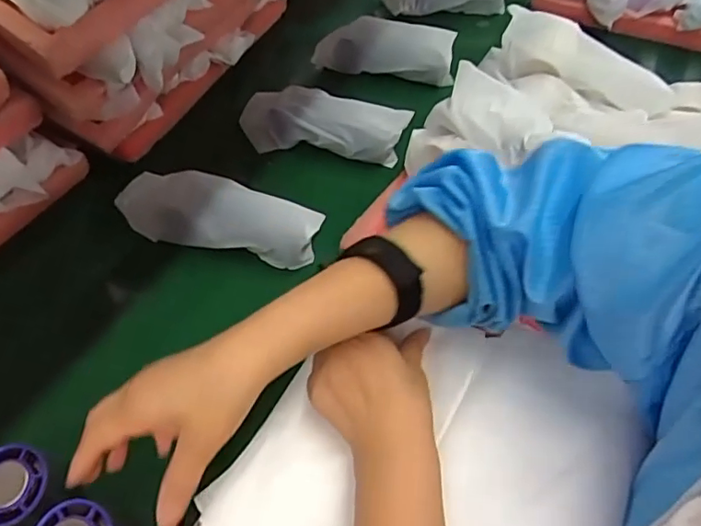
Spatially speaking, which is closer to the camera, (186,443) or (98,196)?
(186,443)

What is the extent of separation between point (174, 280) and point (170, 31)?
0.950 ft

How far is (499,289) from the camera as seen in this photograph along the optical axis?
377 millimetres

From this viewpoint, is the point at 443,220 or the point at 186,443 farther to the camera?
the point at 443,220

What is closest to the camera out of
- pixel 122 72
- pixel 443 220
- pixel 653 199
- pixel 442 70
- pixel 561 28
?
pixel 653 199

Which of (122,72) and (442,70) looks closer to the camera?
(122,72)

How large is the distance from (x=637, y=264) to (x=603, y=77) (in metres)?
0.382

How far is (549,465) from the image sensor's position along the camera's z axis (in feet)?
1.265

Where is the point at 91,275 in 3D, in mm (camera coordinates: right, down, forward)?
(-323, 15, 671)

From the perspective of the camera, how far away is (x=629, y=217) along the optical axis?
1.034 ft

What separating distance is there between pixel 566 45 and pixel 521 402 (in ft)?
1.303

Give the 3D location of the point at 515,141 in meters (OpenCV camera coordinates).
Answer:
(0.157, -0.117, 0.538)

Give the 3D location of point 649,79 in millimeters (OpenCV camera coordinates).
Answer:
(328, -203, 627)

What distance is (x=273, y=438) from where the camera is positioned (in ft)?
1.342

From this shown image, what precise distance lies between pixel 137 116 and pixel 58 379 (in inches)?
13.08

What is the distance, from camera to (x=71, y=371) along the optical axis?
66.0 centimetres

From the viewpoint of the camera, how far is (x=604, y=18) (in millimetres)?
849

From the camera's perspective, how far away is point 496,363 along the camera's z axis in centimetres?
44.1

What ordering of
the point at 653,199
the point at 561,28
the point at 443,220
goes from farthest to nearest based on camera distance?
the point at 561,28 → the point at 443,220 → the point at 653,199

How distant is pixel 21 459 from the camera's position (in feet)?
1.213

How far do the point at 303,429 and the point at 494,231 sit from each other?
19.8cm

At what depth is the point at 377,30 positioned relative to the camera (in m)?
0.744

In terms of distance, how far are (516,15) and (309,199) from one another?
12.14 inches
